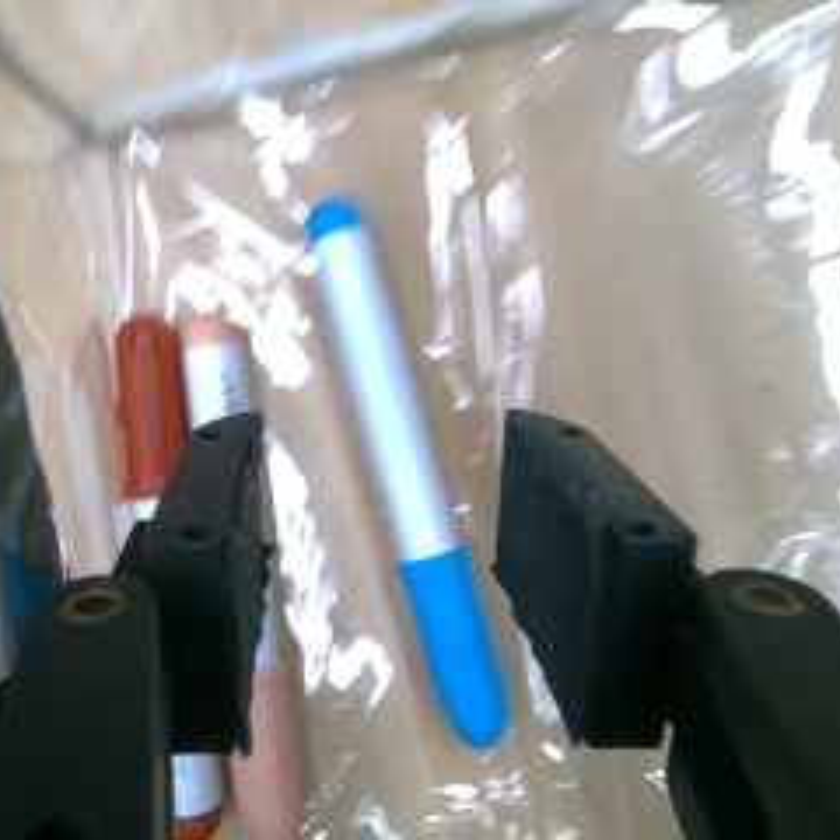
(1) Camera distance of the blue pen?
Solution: 0.178 m
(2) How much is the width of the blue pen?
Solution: 0.014 m
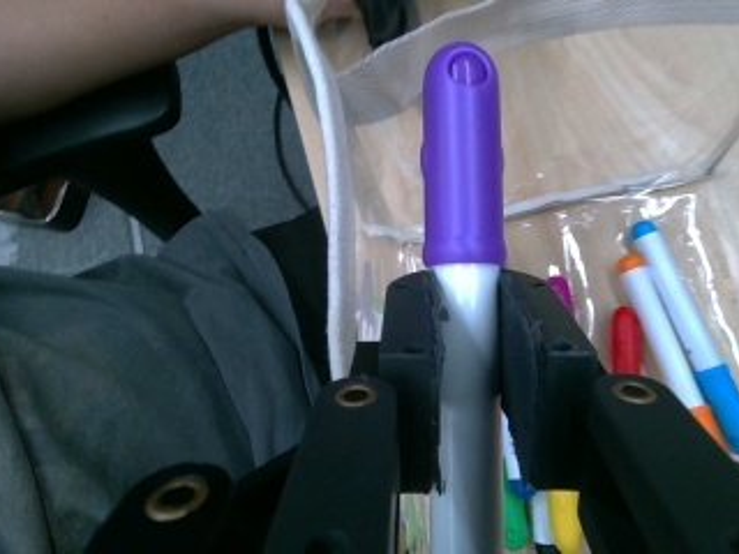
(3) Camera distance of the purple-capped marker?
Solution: 0.114 m
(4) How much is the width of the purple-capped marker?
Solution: 0.020 m
